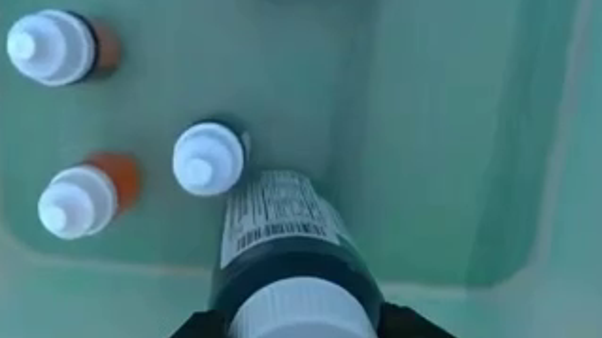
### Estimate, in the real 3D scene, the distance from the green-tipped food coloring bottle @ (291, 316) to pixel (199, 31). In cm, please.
Approximately 11.4 cm.

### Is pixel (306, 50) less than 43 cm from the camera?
Yes

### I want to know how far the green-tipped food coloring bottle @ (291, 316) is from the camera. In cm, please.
I'd estimate 9.2 cm.

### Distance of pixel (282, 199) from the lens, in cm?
Depth: 15.0 cm.

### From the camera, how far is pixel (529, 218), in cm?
19.5 cm.

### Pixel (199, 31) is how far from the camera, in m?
0.182 m or so.

